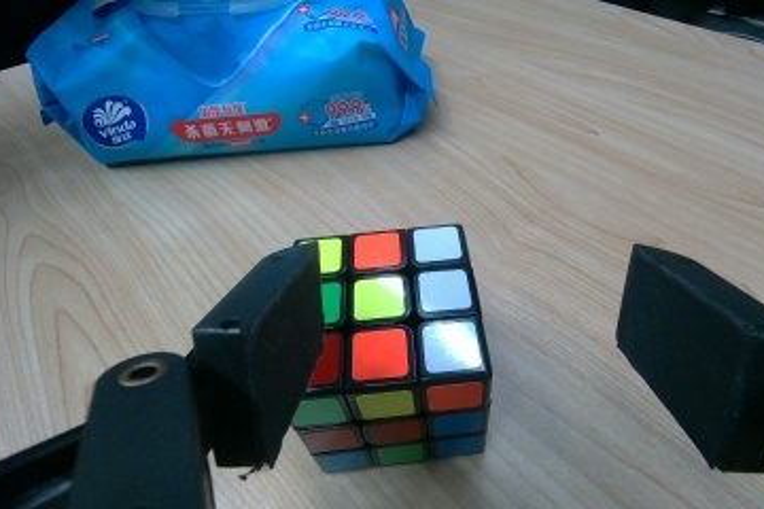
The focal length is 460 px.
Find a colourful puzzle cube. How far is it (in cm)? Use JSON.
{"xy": [393, 408], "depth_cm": 12.1}
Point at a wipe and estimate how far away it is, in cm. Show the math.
Location: (196, 79)
Endpoints: (35, 82), (429, 82)
Size in the image = 429 - 35 = 394 px
Physical size ≈ 21.2 cm
Distance from the camera = focal length × physical size / size in the image = 460 × 21.2 / 394 = 24.8 cm
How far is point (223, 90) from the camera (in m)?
0.243
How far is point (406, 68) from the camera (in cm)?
25.2
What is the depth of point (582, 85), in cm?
31.9
